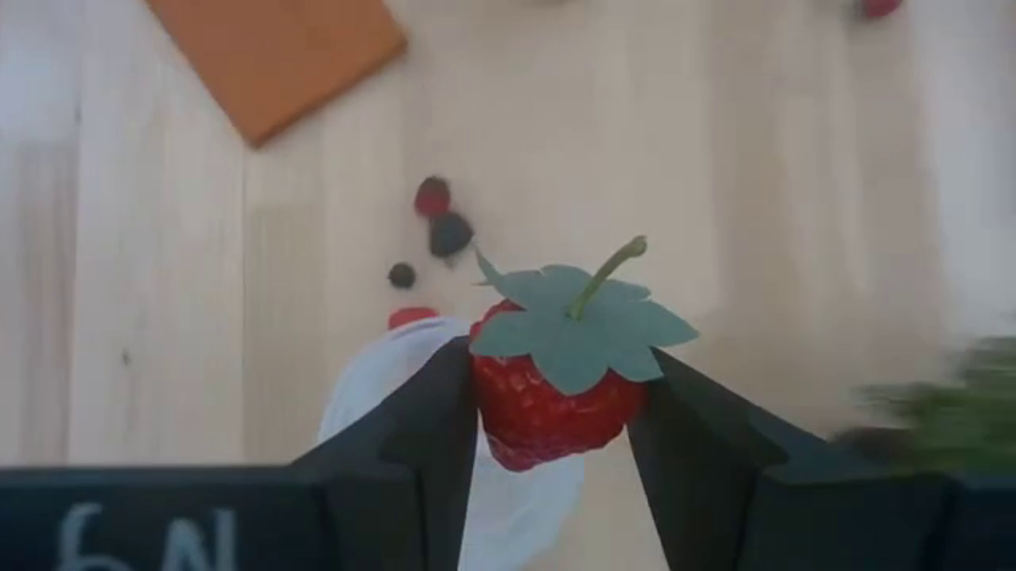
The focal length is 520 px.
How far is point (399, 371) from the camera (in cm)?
21.7
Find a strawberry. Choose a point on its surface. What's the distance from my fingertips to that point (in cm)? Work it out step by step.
Where the fingertips would meet: at (558, 372), depth ≈ 10.9 cm
Strawberry: at (562, 341), depth ≈ 9.2 cm
Ahead = object depth − fingertip depth = 9.2 − 10.9 = -1.7 cm
Right of the fingertips ≈ -0.1 cm
Down from the fingertips ≈ -0.8 cm
Distance = √(ahead² + right² + down²) = √((-1.7)² + (-0.1)² + (-0.8)²) = 1.9 cm
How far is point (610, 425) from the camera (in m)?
0.09
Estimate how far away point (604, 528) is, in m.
0.28
